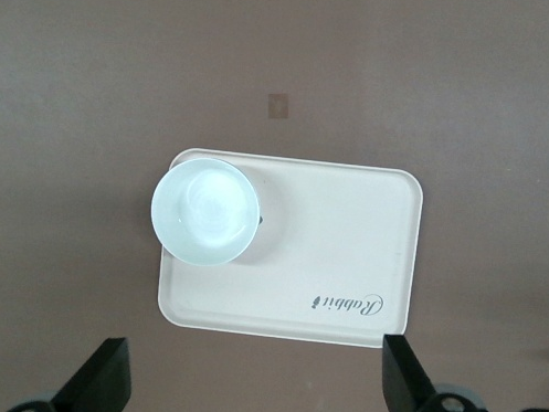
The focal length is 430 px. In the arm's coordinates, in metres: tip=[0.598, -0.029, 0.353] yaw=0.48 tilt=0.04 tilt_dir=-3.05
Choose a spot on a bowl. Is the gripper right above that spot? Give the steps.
Bowl: at (204, 200)
Spot straight below the gripper: (287, 211)
Offset right in the picture: about -0.097 m
Offset up in the picture: about 0.018 m
Picture right, in the arm's axes = (cos(yaw), sin(yaw)) = (cos(0.48), sin(0.48)) = (0.887, 0.462)
Picture up, in the arm's axes = (-sin(yaw), cos(yaw)) = (-0.462, 0.887)
Move = offset right * picture right + offset up * picture up = -0.097 * (0.887, 0.462) + 0.018 * (-0.462, 0.887) = (-0.094, -0.029) m
Goal = tip + move = (0.598, -0.029) + (-0.094, -0.029) = (0.504, -0.058) m
Length of the move = sqrt((-0.094)^2 + (-0.029)^2) = 0.098 m
Lined up (within 0.02 m)? 0.098 >= 0.02, so no
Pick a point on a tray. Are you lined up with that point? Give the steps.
Tray: at (324, 272)
Spot straight below the gripper: (287, 211)
Offset right in the picture: about 0.044 m
Offset up in the picture: about -0.076 m
Picture right, in the arm's axes = (cos(yaw), sin(yaw)) = (cos(0.48), sin(0.48)) = (0.887, 0.462)
Picture up, in the arm's axes = (-sin(yaw), cos(yaw)) = (-0.462, 0.887)
Move = offset right * picture right + offset up * picture up = 0.044 * (0.887, 0.462) + (-0.076) * (-0.462, 0.887) = (0.074, -0.047) m
Goal = tip + move = (0.598, -0.029) + (0.074, -0.047) = (0.672, -0.076) m
Length of the move = sqrt(0.074^2 + (-0.047)^2) = 0.088 m
Lined up (within 0.02 m)? 0.088 >= 0.02, so no
